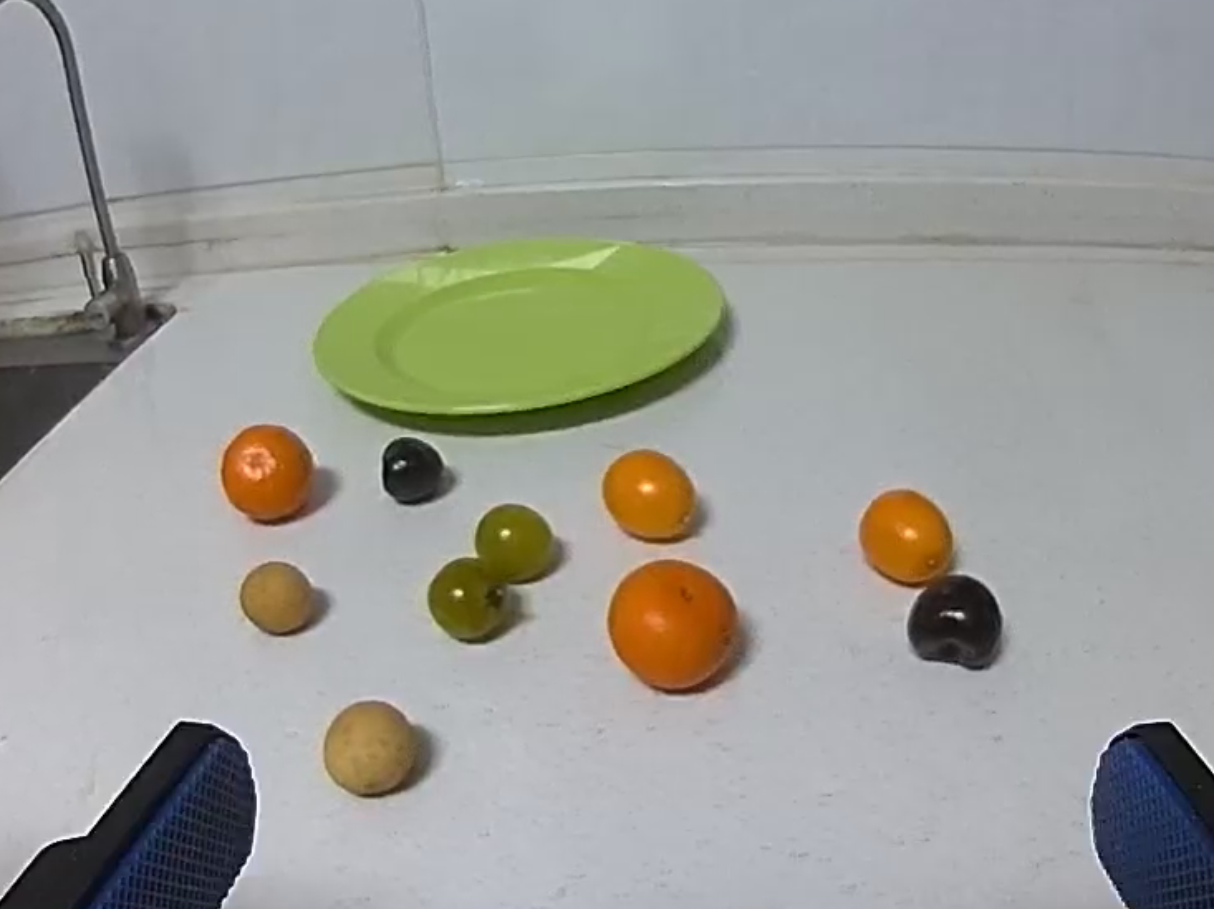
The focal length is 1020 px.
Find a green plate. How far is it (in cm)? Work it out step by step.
Location: (507, 328)
Edge pixels: (313, 356), (723, 297)
Apparent size = √((723 - 313)² + (356 - 297)²) = 414 px
True size ≈ 21.9 cm
Distance = focal length · true size / apparent size = 1020 · 21.9 / 414 = 54.0 cm
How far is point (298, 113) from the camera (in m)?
0.650
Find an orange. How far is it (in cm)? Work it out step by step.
Location: (673, 620)
Edge pixels: (672, 560), (672, 691)
Apparent size = 691 - 560 = 131 px
True size ≈ 4.1 cm
Distance = focal length · true size / apparent size = 1020 · 4.1 / 131 = 31.9 cm
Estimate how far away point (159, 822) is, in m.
0.083
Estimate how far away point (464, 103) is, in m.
0.642
